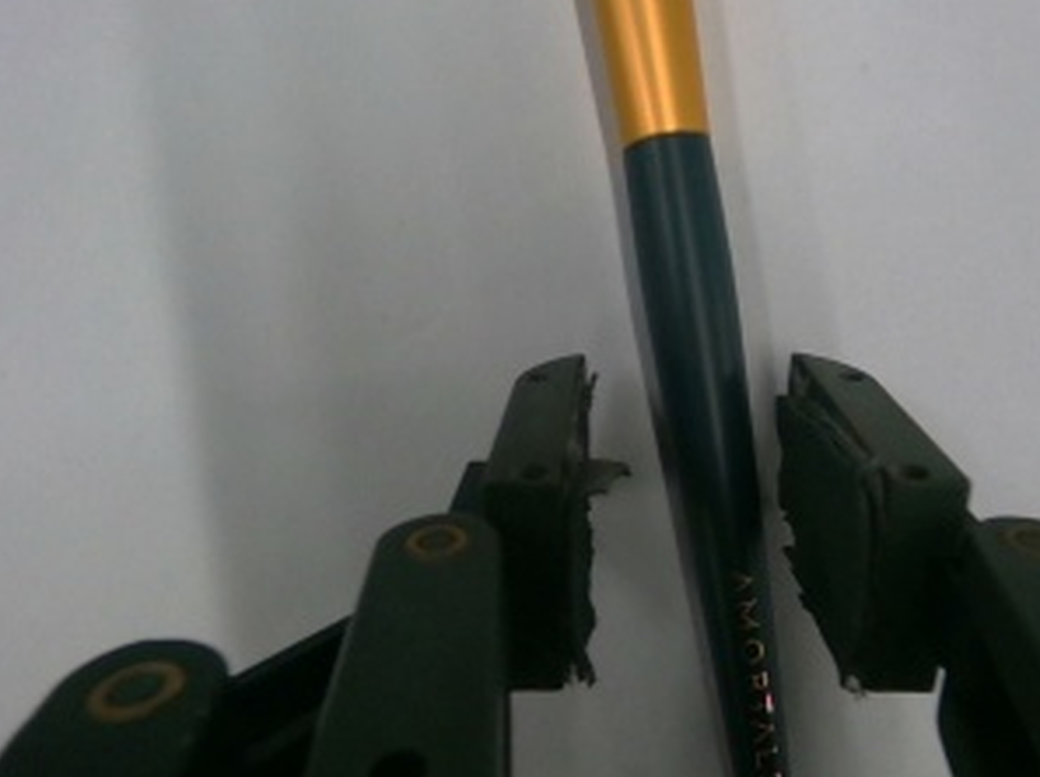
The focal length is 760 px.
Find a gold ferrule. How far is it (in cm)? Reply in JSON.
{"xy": [653, 12], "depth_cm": 10.0}
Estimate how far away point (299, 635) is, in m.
0.113
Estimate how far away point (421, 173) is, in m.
0.113
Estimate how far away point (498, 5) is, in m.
0.113
